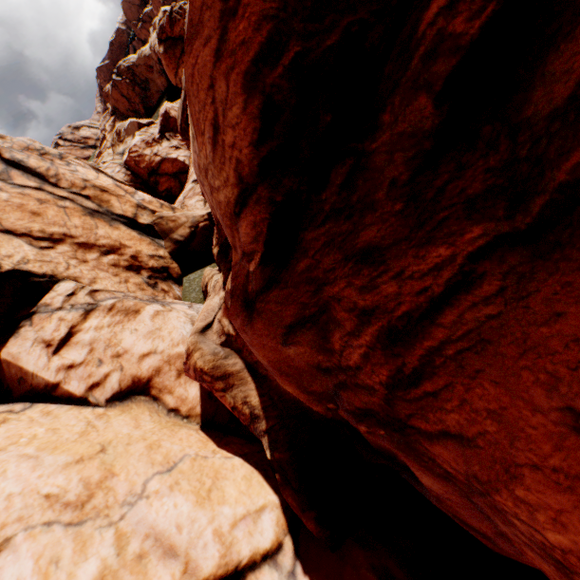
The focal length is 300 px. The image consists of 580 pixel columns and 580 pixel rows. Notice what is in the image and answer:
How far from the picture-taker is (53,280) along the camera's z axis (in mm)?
13237

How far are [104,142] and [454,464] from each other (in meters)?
98.7

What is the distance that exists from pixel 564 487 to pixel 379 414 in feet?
6.31

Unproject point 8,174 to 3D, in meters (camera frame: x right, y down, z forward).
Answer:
(-14.51, -5.96, 15.77)

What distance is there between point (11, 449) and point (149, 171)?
29.1 m

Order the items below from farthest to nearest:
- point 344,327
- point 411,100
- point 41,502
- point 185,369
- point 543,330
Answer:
point 185,369 > point 41,502 > point 344,327 > point 411,100 > point 543,330

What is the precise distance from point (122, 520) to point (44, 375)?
271 inches

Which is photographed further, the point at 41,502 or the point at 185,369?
the point at 185,369

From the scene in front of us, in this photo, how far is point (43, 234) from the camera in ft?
48.0

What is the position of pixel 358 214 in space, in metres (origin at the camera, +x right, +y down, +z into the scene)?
(0.92, -1.01, 4.06)

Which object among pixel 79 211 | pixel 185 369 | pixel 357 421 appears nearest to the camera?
pixel 357 421

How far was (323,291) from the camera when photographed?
14.2 feet

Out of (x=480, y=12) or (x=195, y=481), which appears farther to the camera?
(x=195, y=481)

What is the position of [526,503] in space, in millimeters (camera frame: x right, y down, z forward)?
(2001, 1808, 2545)

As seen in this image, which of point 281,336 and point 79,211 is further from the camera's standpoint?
point 79,211

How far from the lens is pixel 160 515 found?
660 centimetres

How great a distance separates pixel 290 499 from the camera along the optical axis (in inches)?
230

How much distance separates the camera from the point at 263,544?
245 inches

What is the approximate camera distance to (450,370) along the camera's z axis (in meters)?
3.22

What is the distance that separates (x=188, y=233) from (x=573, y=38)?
19.8 meters

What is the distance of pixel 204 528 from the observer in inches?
250

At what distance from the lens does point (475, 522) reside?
3.73 metres

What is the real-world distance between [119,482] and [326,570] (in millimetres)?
5094
